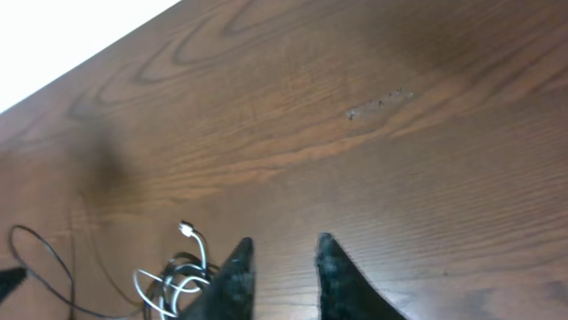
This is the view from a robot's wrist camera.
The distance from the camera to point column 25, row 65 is 58cm.
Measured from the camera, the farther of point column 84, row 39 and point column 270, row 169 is point column 84, row 39.
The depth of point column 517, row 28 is 32cm.
